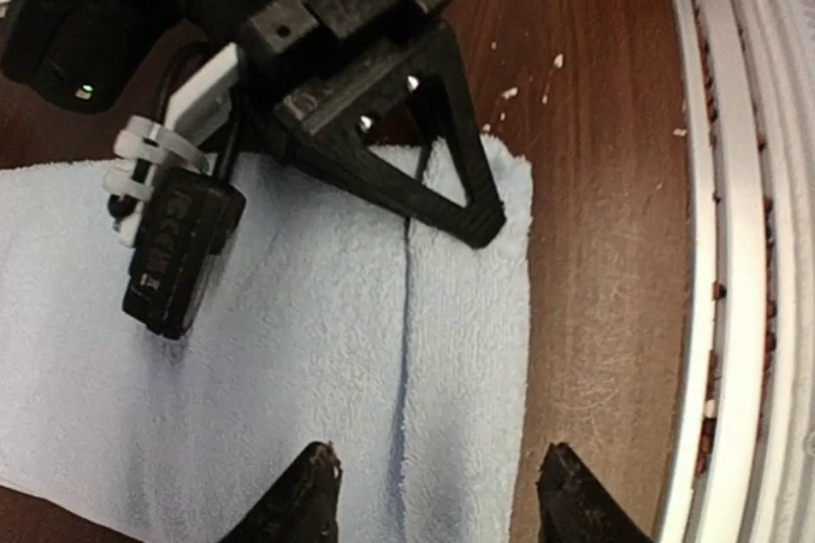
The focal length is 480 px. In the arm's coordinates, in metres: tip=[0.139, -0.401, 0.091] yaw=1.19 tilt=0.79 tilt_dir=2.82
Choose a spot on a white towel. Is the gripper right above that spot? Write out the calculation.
White towel: at (355, 331)
Where the gripper would land: (447, 442)
Error right in the image ≈ -0.033 m
Error up in the image ≈ 0.039 m
Image right, in the arm's axes = (cos(yaw), sin(yaw)) = (cos(1.19), sin(1.19)) = (0.372, 0.928)
Image up, in the arm's axes = (-sin(yaw), cos(yaw)) = (-0.928, 0.372)
Move = error right * image right + error up * image up = -0.033 * (0.372, 0.928) + 0.039 * (-0.928, 0.372) = (-0.048, -0.016) m
Target = tip + move = (0.139, -0.401) + (-0.048, -0.016) = (0.091, -0.417) m
Distance to move = sqrt((-0.048)^2 + (-0.016)^2) = 0.051 m
Lined up (within 0.02 m)? 0.051 >= 0.02, so no
